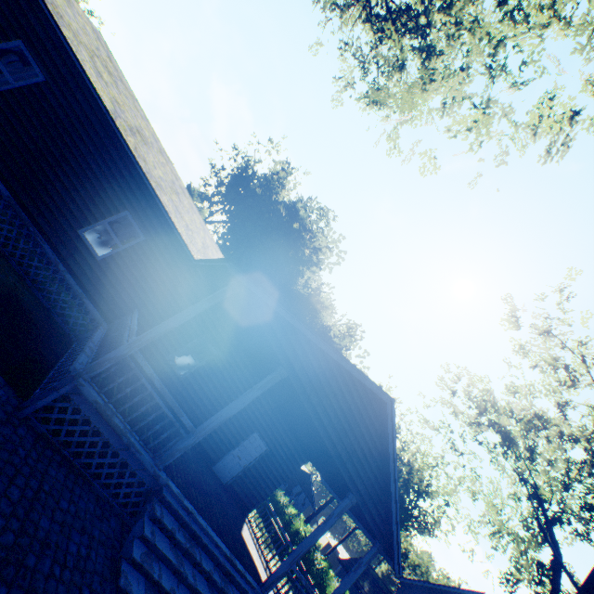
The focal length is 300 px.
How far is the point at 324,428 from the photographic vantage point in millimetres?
8258

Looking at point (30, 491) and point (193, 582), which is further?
point (193, 582)

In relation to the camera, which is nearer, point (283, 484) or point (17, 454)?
point (17, 454)

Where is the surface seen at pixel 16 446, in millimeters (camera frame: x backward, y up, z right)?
(-4672, -2358, -4416)

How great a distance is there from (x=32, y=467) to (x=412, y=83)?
14.6 meters

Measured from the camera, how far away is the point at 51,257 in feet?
29.9

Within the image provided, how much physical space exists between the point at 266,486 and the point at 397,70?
2024cm

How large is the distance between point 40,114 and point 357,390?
40.1ft

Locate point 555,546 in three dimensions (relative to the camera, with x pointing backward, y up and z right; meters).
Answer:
(-15.21, -12.76, 13.24)

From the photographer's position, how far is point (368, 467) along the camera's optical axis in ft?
30.2

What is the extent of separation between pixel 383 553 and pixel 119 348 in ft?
35.6

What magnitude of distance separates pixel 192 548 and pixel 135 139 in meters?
11.3

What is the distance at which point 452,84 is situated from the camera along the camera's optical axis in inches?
422

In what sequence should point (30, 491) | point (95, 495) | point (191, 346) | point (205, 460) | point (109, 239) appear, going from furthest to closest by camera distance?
1. point (191, 346)
2. point (109, 239)
3. point (205, 460)
4. point (95, 495)
5. point (30, 491)

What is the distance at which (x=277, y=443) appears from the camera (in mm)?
13406

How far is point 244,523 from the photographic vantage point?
37.8ft

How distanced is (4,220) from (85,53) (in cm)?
595

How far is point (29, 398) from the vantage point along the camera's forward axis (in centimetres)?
536

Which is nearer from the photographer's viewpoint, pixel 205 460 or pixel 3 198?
pixel 3 198

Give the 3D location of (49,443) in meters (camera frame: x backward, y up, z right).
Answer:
(-5.46, -2.69, -4.54)

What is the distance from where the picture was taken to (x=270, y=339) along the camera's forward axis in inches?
284

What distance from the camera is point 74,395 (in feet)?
18.3

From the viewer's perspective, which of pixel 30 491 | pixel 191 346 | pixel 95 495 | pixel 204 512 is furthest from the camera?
pixel 191 346
